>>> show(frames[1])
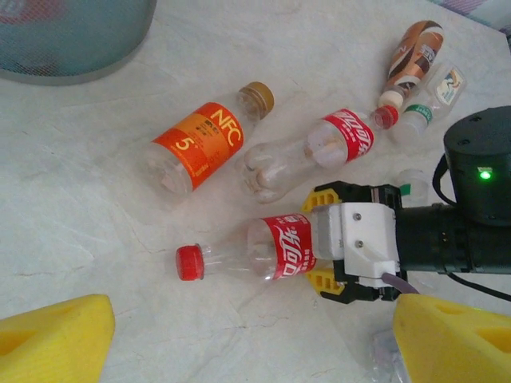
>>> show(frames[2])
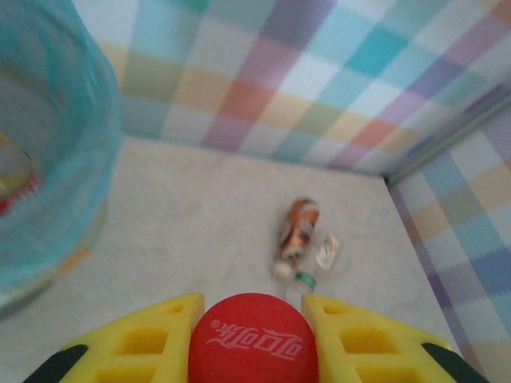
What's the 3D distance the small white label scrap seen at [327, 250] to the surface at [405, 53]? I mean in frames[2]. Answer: Looks like 0.385 m.
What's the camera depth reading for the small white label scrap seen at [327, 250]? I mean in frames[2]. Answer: The small white label scrap seen at [327, 250] sits about 0.581 m away.
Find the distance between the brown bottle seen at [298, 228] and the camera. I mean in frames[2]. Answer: About 0.586 m.
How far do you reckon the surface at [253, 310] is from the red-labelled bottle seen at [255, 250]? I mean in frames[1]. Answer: My estimate is 0.078 m.
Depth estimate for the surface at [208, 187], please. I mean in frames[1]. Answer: Maybe 0.334 m.
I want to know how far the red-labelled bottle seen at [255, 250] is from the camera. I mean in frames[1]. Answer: It's about 0.286 m away.
